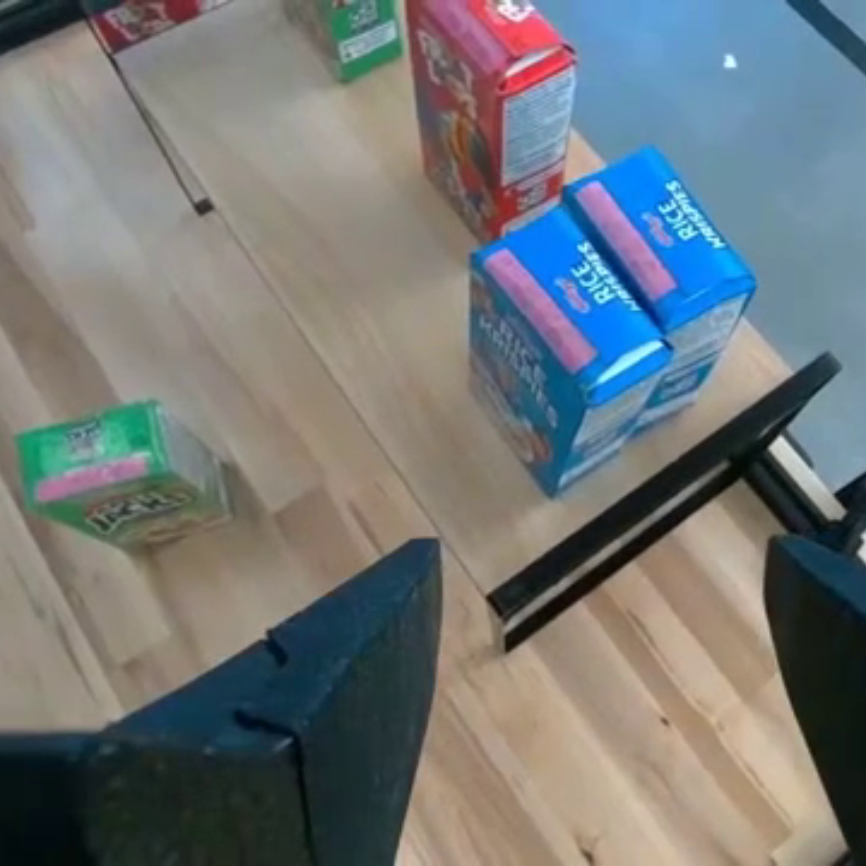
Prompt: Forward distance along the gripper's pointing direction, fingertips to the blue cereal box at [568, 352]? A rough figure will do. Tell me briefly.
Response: 6 inches in the pointing direction.

